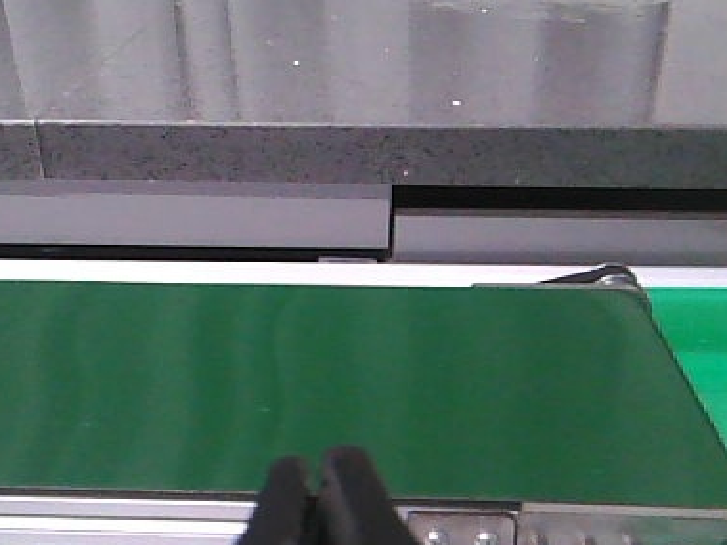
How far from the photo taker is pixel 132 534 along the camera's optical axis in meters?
0.30

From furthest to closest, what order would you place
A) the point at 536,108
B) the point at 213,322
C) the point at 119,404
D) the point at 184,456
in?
1. the point at 536,108
2. the point at 213,322
3. the point at 119,404
4. the point at 184,456

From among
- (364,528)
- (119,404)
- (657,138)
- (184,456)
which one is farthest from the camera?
(657,138)

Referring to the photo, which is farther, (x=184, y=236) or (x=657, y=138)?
(x=184, y=236)

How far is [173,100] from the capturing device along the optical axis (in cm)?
62.4

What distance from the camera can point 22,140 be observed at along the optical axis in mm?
578

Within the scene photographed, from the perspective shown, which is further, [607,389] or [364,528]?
[607,389]

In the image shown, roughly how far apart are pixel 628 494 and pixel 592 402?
0.05 m

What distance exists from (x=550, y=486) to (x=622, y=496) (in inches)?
0.87

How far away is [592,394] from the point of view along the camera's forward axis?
358mm

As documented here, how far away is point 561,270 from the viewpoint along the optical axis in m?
0.62

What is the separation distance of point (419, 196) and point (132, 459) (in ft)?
1.12

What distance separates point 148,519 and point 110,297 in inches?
5.66

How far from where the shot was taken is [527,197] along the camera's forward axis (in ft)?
2.03

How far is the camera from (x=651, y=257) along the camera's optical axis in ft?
2.05

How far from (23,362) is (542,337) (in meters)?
0.21

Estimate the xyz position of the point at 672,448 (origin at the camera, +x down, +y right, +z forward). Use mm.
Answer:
(60, 105, 329)

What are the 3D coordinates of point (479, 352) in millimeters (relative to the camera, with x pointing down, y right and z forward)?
(32, 47, 384)

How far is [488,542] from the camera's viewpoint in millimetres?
300

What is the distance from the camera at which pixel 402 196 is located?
61.6 centimetres

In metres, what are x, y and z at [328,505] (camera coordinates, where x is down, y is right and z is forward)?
(0.024, -0.004, 0.097)

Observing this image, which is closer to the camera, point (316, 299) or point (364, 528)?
point (364, 528)

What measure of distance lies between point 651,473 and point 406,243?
12.98 inches
